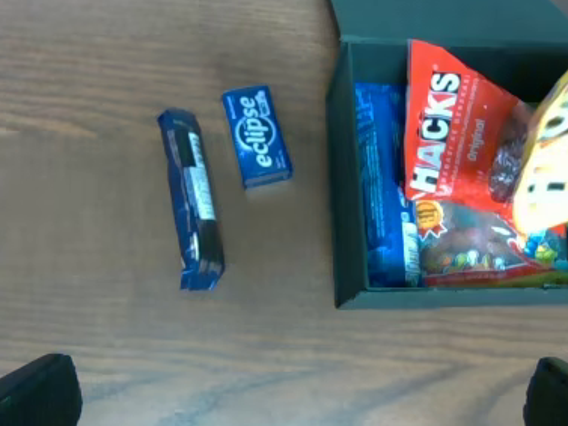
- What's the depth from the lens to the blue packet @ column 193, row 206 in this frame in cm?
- 34.7 cm
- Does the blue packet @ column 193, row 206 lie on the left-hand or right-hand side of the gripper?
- left
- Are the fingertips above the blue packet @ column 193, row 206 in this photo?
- no
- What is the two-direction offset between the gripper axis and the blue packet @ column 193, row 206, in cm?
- 7.4 cm left and 7.9 cm down
